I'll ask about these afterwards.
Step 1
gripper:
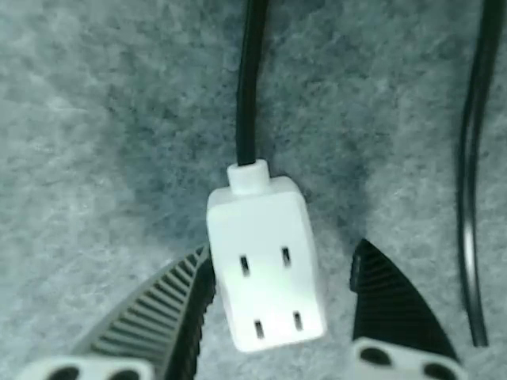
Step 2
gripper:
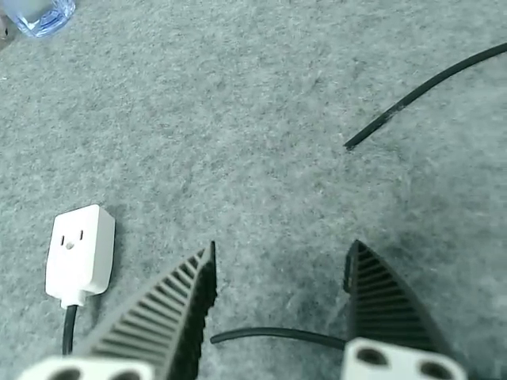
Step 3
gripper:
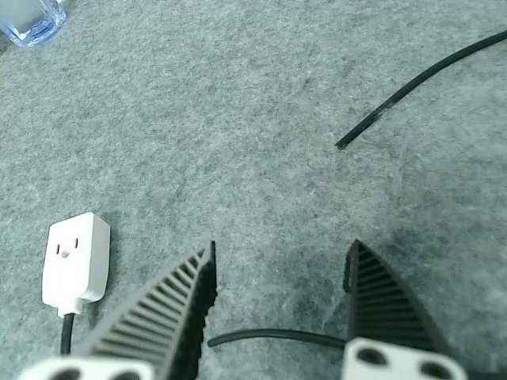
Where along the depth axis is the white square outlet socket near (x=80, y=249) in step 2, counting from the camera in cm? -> The distance between the lens and the white square outlet socket near (x=80, y=249) in step 2 is 17.5cm.
